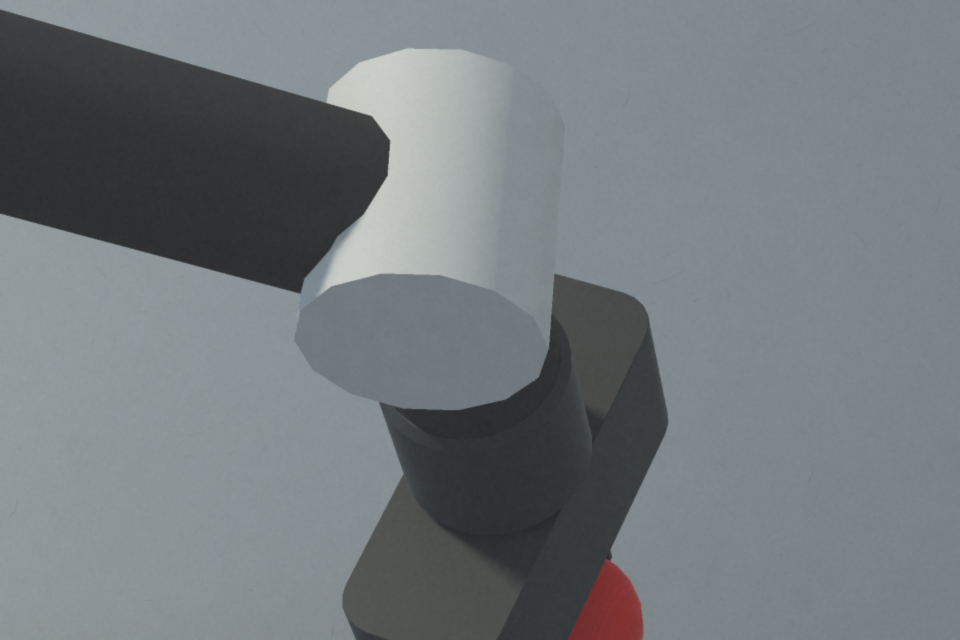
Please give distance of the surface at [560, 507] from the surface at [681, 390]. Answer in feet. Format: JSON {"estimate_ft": 1}
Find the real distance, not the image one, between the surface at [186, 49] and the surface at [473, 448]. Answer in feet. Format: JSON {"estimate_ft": 2}
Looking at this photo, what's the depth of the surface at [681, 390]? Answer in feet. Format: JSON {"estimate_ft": 4}
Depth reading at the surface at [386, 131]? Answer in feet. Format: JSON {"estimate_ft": 3}
